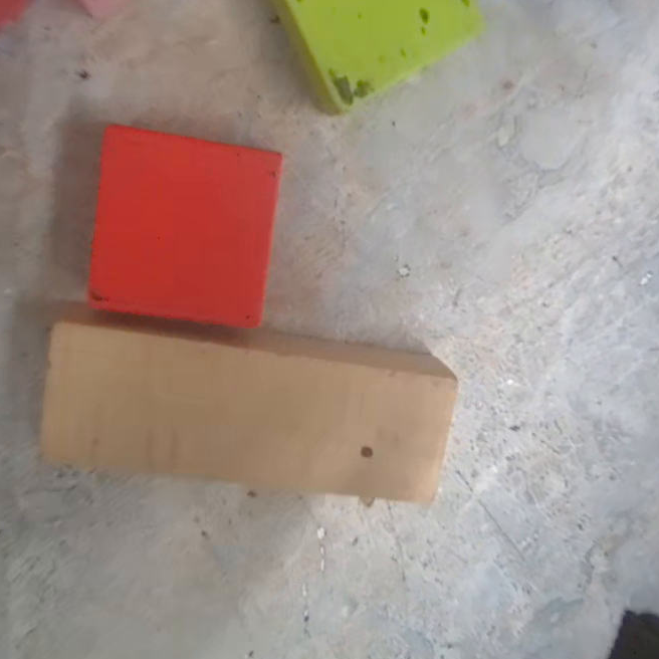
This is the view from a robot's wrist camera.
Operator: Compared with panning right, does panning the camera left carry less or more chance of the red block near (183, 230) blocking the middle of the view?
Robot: more
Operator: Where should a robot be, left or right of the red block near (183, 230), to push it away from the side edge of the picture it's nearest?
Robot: left
